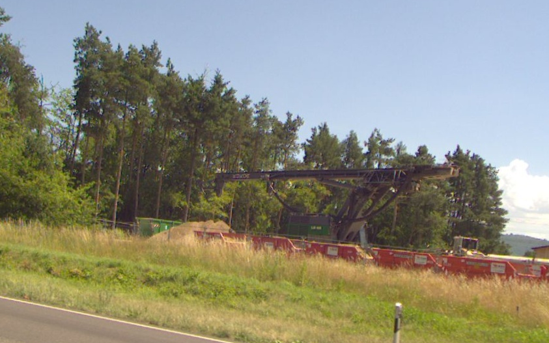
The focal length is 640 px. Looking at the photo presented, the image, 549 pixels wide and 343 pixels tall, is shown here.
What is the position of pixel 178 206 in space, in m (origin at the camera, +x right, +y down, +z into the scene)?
(-11.01, 3.83, 72.57)

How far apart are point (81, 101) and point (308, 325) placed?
1830 inches

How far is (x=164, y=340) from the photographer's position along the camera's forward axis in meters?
10.7

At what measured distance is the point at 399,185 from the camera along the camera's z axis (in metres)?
43.5

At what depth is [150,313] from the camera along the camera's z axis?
46.7 feet

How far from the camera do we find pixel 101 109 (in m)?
58.5

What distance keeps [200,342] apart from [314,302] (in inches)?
312

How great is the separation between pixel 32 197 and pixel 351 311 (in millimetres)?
27010

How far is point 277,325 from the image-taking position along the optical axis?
1489 centimetres

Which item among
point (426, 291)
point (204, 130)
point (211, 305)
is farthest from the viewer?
point (204, 130)

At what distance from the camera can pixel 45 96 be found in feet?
222

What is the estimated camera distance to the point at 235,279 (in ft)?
67.1

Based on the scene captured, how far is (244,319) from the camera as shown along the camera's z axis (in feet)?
52.0

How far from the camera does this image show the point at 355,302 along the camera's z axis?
61.9ft

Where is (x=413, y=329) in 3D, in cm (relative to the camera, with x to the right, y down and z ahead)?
(353, 384, 1624)

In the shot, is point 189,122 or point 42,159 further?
point 189,122

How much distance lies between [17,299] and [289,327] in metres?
6.40

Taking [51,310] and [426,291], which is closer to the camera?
[51,310]

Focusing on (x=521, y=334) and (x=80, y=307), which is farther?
(x=521, y=334)

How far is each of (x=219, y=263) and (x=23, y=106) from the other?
34265 millimetres

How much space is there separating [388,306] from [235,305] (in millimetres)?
4514

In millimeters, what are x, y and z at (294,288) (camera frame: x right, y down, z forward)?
(631, 3677, 20942)

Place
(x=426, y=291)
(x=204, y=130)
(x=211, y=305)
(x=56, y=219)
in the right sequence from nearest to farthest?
(x=211, y=305)
(x=426, y=291)
(x=56, y=219)
(x=204, y=130)
